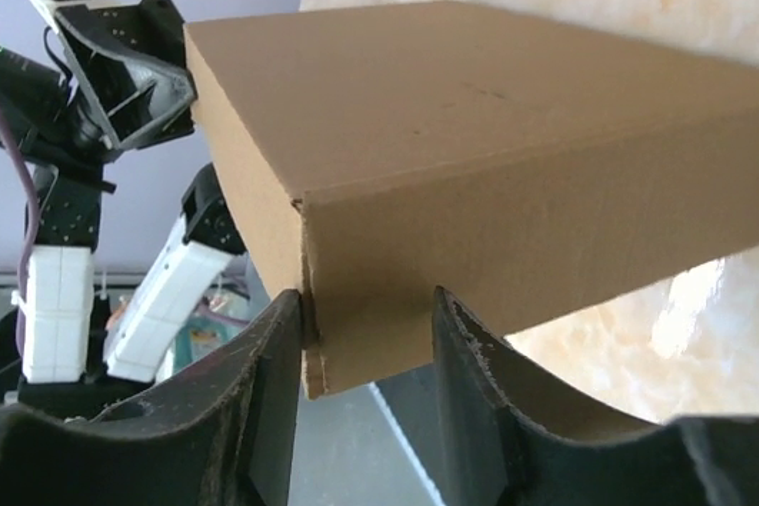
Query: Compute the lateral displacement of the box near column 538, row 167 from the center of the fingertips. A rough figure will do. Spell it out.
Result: Right: four centimetres
